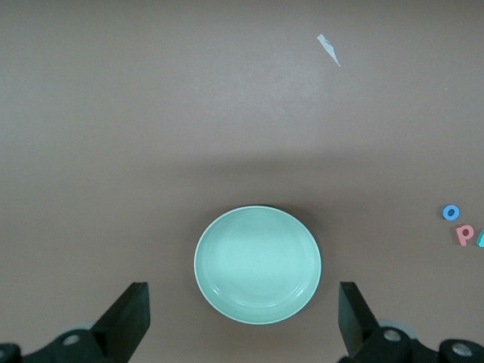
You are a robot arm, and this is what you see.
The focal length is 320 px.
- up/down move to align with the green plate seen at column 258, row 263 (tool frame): 123 mm down
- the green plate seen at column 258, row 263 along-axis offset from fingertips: 343 mm
